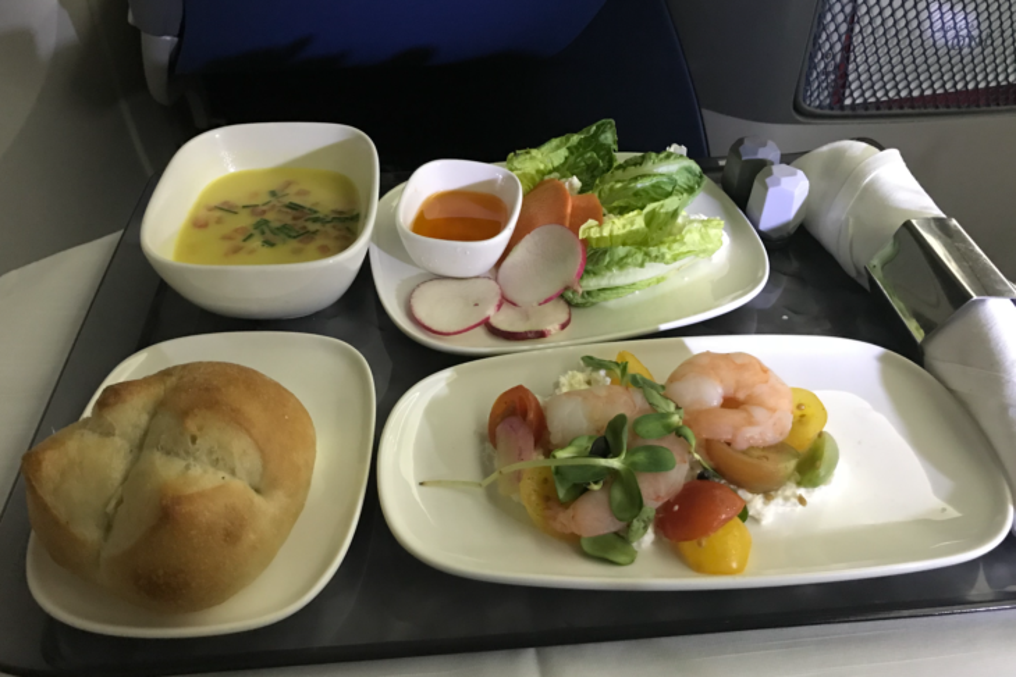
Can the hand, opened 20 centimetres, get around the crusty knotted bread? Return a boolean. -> true
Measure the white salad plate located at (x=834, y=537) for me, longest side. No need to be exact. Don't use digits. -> twenty-three centimetres
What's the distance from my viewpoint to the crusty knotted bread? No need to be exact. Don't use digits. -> twenty-six centimetres
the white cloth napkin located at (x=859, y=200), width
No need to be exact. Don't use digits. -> six centimetres
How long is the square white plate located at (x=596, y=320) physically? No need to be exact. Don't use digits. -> eighteen centimetres
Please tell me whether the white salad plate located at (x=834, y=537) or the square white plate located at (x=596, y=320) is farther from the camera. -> the square white plate
